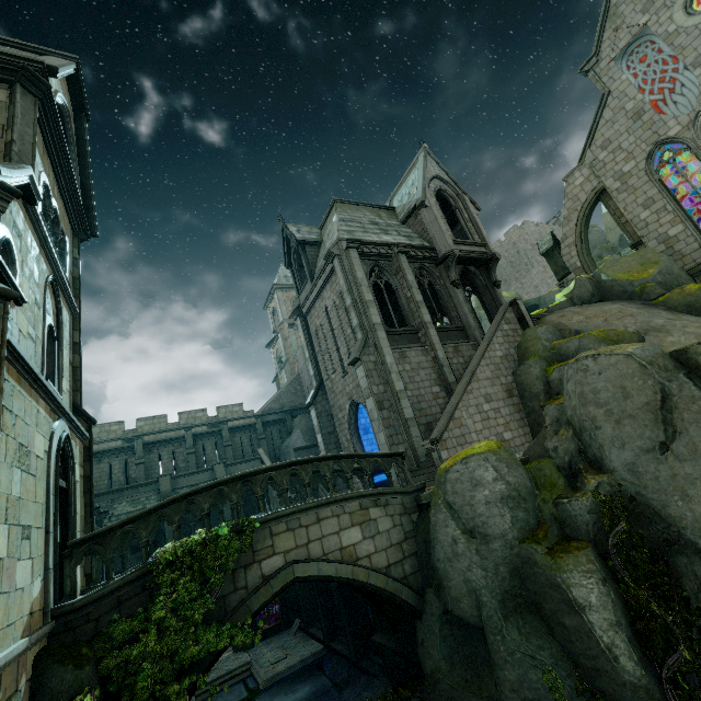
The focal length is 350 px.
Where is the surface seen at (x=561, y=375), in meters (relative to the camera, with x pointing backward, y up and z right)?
(-14.39, -1.01, 8.66)

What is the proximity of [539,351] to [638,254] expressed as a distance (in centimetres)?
898

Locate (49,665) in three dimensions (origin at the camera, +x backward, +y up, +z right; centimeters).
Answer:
(-594, -533, -509)

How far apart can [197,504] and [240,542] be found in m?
1.47

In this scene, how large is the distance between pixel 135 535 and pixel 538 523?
9.67 m

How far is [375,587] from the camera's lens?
940 centimetres

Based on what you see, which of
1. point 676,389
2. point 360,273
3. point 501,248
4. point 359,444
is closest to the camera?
point 676,389

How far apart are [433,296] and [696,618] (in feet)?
70.9

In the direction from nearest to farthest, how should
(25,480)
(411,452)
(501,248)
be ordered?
(25,480) < (411,452) < (501,248)

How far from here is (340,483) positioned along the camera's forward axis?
20.0m

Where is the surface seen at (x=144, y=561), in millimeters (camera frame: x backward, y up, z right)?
(-7809, -4697, -4600)

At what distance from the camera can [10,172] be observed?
21.5ft

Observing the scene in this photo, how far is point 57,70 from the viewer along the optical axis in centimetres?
962

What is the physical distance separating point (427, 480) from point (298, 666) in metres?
12.5

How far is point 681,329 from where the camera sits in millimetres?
13344

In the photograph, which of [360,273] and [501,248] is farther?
[501,248]

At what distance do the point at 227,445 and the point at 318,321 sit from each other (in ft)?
46.9

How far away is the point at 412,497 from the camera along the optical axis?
433 inches

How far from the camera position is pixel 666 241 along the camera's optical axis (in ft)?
62.8

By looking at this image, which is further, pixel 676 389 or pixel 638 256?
pixel 638 256

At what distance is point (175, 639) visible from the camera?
7020 mm

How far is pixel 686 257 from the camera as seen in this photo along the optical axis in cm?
1850
